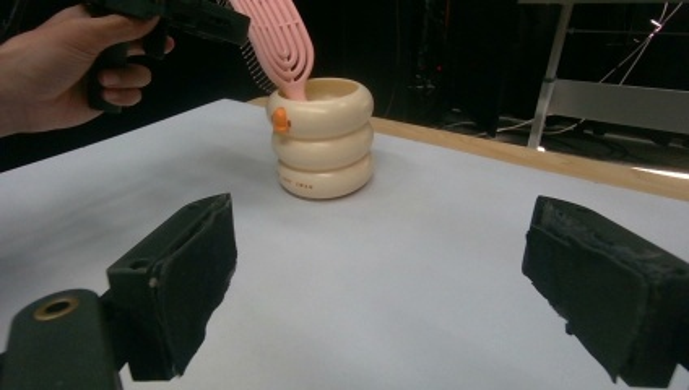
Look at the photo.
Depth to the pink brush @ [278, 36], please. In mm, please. approx. 325 mm
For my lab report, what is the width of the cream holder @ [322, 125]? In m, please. approx. 0.095 m
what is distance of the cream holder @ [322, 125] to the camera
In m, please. approx. 0.305 m
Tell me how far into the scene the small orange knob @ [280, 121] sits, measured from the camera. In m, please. approx. 0.307 m
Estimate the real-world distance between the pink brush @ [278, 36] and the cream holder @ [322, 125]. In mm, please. approx. 98 mm
